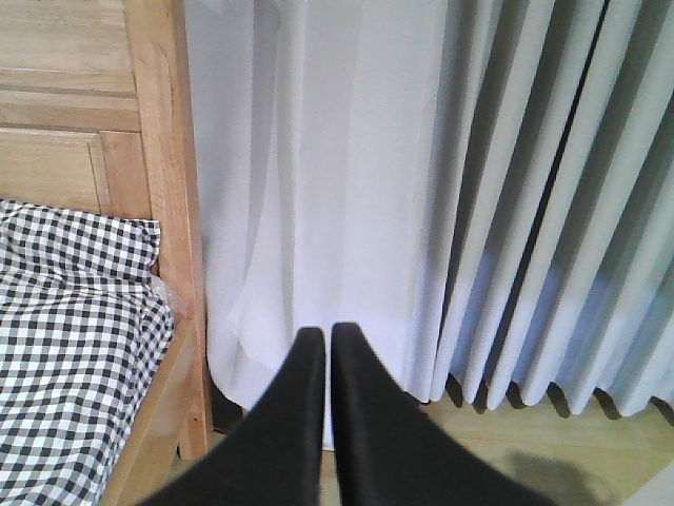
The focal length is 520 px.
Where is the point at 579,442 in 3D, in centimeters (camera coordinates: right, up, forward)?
(60.5, -50.4, 126.6)

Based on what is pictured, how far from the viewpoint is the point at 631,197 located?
1094 millimetres

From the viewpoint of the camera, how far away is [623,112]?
3.165 ft

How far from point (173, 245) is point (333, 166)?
0.302 meters

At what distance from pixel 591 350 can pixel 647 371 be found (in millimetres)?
141

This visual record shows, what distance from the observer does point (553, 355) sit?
1.237m

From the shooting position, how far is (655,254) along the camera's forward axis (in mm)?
1074

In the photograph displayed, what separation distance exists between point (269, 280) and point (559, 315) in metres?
0.661

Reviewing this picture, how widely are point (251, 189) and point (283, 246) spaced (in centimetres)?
12.1

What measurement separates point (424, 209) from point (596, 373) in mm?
665

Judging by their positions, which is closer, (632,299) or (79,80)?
(79,80)

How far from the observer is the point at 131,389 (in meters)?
0.696

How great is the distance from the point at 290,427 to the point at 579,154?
1023 millimetres

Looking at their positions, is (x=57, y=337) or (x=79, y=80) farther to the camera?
(x=79, y=80)

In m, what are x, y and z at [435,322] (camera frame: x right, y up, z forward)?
(0.242, -0.201, 1.168)

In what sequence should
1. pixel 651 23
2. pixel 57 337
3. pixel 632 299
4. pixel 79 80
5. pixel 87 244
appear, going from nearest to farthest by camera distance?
pixel 57 337 → pixel 79 80 → pixel 87 244 → pixel 651 23 → pixel 632 299

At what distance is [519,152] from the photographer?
1.028m

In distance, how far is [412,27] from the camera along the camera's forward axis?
813 mm

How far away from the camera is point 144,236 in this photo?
851mm

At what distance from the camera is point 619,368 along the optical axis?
1301mm

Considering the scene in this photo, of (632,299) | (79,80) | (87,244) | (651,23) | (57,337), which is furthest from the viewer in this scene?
(632,299)

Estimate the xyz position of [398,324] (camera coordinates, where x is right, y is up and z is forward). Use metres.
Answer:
(0.140, -0.180, 1.021)
